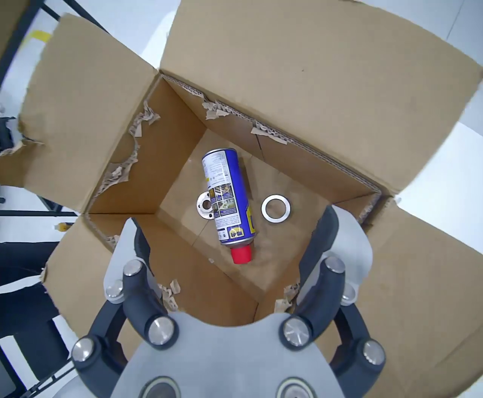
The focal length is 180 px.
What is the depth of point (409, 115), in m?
0.134
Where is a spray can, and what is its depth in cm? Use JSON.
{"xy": [228, 196], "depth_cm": 29.2}
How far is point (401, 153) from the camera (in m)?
0.141
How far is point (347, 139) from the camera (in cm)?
15.6
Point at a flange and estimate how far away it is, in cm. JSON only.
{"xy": [203, 205], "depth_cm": 37.1}
